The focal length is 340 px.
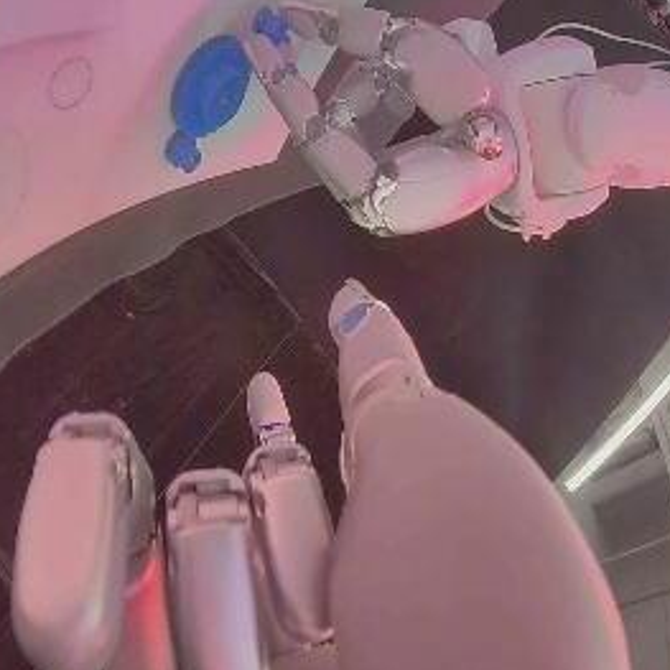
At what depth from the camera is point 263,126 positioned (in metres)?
0.320

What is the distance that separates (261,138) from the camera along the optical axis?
33.3 centimetres

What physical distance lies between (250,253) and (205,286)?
16.6 cm

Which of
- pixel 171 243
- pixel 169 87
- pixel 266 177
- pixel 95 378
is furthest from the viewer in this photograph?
pixel 95 378

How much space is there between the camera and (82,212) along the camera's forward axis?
0.641ft

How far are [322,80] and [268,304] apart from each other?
2.220 ft

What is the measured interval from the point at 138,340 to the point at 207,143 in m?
0.565

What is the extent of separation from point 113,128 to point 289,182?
0.311 metres

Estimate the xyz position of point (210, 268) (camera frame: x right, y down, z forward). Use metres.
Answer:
(-0.329, -0.148, 0.891)

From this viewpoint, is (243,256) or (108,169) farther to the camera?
(243,256)

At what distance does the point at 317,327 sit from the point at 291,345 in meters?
0.087

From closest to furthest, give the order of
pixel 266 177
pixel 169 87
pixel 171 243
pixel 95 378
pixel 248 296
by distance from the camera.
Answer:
1. pixel 169 87
2. pixel 171 243
3. pixel 266 177
4. pixel 95 378
5. pixel 248 296

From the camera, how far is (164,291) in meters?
0.788

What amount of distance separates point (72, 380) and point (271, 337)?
50.8 centimetres

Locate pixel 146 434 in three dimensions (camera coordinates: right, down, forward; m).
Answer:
(-0.401, 0.149, 0.655)

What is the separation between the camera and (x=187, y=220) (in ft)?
1.062

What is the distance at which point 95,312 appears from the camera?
662 mm

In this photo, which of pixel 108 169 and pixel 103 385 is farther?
pixel 103 385

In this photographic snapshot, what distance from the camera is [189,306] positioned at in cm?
82.0

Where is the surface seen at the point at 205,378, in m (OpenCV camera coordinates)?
(-0.307, 0.073, 0.784)

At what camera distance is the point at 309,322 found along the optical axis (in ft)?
3.326

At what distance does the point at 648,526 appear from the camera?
5.591 ft
